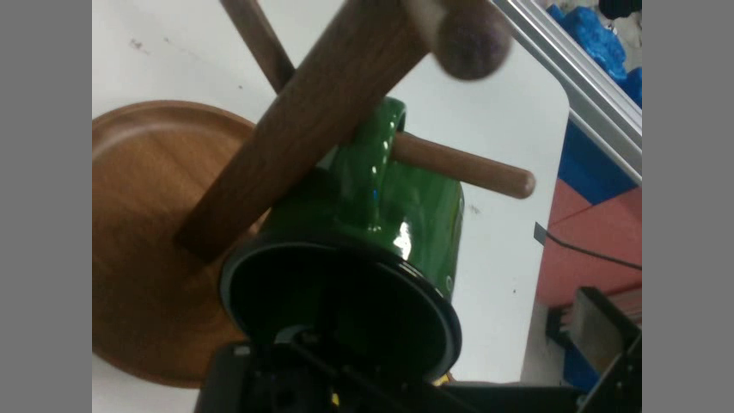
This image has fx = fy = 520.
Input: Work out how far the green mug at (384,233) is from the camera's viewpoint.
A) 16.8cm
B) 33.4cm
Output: A
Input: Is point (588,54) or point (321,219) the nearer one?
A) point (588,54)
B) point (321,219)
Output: B
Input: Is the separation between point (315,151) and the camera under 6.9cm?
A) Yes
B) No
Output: B
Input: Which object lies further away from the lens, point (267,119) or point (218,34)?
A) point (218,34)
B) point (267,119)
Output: A
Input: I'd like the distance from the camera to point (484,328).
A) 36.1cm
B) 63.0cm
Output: A
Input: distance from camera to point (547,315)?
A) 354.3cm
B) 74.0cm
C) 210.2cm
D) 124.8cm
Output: D
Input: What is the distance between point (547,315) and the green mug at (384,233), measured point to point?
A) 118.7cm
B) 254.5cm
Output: A
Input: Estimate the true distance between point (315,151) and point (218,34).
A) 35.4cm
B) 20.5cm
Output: B
